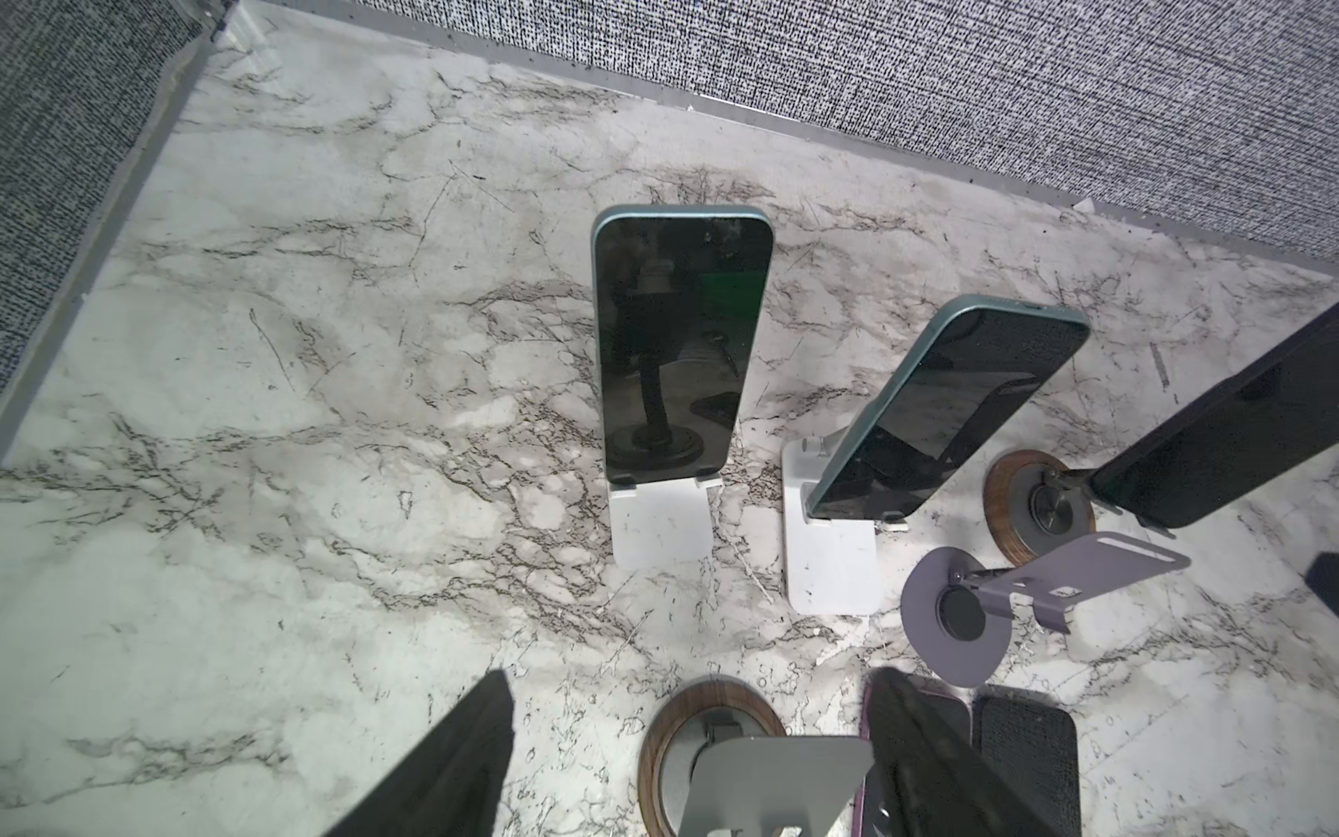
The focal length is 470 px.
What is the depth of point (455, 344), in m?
0.316
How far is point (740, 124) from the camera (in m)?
0.411
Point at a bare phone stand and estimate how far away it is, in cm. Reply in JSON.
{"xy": [955, 594], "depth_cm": 32.7}
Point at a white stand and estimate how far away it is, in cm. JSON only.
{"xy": [657, 513], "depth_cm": 30.5}
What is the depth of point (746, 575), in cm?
31.0
